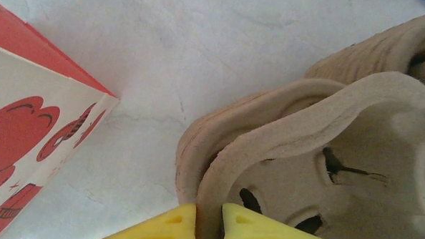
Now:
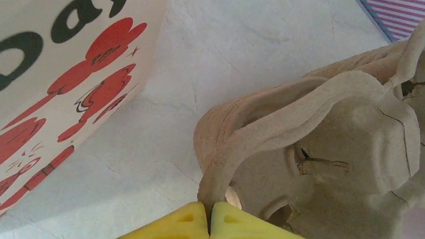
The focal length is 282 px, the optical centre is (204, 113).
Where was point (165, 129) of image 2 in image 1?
[149, 147]
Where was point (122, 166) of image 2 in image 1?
[104, 194]
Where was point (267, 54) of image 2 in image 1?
[267, 43]
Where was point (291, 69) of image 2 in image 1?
[299, 58]
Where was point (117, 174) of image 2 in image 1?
[99, 204]
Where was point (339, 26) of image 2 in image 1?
out of view
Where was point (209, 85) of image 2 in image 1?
[198, 89]
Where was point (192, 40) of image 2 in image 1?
[172, 38]
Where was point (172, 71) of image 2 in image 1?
[152, 78]
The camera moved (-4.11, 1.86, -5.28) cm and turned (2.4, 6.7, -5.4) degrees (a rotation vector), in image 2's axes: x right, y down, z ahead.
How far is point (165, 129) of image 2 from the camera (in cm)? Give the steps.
Same point in image 1: (149, 147)
Lens distortion: small
With the camera's turn undone = (149, 147) rotated by (-2.4, -6.7, 5.4) degrees = (110, 153)
Disparity in x = 110 - 165 = -55 px
Pixels from centre = 110 - 204 = -94 px
Depth = (focal length · move right - pixels from centre · move ahead) / disparity = (282 · (-4.11) - (-94) · (-5.28)) / (-55) = (-1159.02 - 496.32) / (-55) = -1655.34 / (-55) = 30.1 cm
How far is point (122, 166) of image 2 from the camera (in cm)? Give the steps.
Same point in image 1: (104, 194)
Lens distortion: small
With the camera's turn undone = (104, 194) rotated by (-2.4, -6.7, 5.4) degrees = (55, 200)
Disparity in x = 55 - 122 = -67 px
Pixels from centre = 55 - 204 = -149 px
Depth = (focal length · move right - pixels from centre · move ahead) / disparity = (282 · (-4.11) - (-149) · (-5.28)) / (-67) = (-1159.02 - 786.72) / (-67) = -1945.74 / (-67) = 29.0 cm
